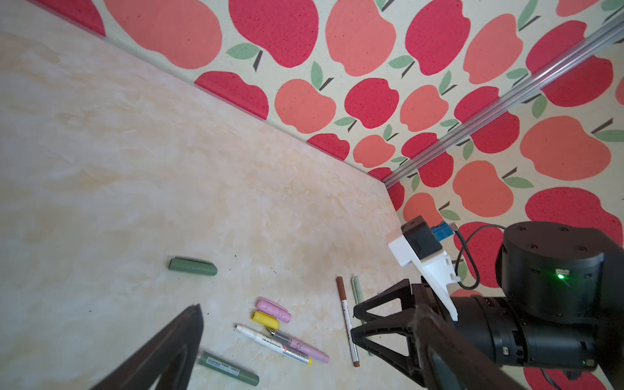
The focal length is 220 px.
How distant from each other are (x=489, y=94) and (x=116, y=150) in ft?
3.207

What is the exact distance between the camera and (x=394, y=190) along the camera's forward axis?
37.74 inches

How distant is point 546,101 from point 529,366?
0.786 metres

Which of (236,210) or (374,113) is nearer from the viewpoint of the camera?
(236,210)

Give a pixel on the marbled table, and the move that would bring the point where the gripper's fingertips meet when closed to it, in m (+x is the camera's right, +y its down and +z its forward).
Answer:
[135, 152], offset (-0.249, -0.103, 0.222)

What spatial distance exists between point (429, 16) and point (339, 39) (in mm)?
213

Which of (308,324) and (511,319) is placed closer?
(511,319)

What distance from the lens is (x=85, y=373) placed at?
0.637 feet

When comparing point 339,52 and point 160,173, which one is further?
point 339,52

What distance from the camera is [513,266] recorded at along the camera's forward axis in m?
0.193

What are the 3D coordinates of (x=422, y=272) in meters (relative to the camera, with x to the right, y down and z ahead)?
(0.117, 0.077, 0.220)

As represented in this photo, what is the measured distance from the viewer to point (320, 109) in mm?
629

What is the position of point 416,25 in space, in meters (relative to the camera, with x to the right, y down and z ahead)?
(0.254, -0.359, 0.507)

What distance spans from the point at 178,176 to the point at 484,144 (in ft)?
2.979

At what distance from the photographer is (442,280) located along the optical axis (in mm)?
226

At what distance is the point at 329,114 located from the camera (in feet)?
2.127

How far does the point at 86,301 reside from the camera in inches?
8.47

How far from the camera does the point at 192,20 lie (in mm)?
412
